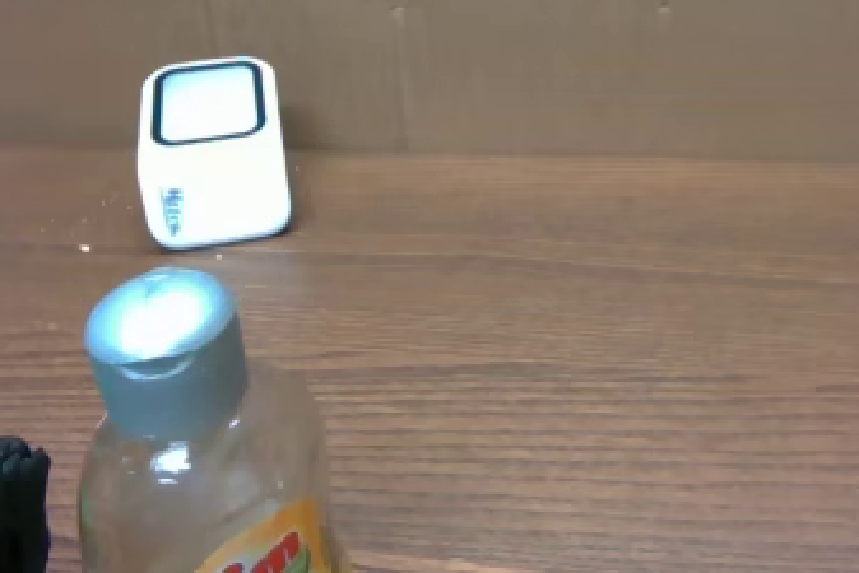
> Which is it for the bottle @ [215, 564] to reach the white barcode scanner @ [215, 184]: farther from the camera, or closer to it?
farther
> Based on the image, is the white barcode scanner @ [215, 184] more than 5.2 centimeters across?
Yes
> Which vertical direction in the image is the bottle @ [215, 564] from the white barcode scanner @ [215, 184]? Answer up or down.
down
